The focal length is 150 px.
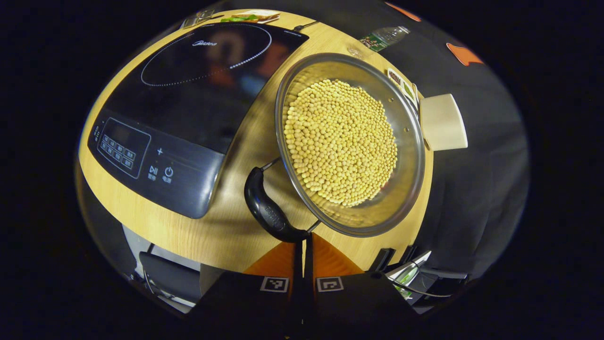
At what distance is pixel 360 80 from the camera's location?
18.0 centimetres

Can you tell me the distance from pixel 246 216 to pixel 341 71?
0.814ft

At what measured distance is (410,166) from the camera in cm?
19.9

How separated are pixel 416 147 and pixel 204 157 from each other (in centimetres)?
29.6

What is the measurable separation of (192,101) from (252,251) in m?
0.198

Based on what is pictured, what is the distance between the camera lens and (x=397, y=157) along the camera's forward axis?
0.212 metres

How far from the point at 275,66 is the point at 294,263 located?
211 mm

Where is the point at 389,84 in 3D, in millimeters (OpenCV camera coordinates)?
(143, -163, 175)

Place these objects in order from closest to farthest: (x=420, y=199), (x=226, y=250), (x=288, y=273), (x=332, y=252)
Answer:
(x=288, y=273) → (x=332, y=252) → (x=226, y=250) → (x=420, y=199)

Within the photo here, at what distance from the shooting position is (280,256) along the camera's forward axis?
0.090 meters

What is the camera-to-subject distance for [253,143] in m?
0.161

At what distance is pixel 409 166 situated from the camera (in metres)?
0.199

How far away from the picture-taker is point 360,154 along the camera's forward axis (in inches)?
7.40

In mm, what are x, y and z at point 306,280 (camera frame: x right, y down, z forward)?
(3, 67, 63)

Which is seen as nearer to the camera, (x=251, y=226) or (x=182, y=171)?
(x=182, y=171)

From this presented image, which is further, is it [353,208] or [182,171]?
[353,208]

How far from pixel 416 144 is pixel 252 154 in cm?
25.8

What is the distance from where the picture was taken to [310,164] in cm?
16.6

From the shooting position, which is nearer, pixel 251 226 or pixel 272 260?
pixel 272 260

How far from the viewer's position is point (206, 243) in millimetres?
134

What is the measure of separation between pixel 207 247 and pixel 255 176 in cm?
13.0

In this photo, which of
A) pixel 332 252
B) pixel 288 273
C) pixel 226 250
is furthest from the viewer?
pixel 226 250

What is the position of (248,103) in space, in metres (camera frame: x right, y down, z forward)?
(-0.049, -0.073, 0.121)
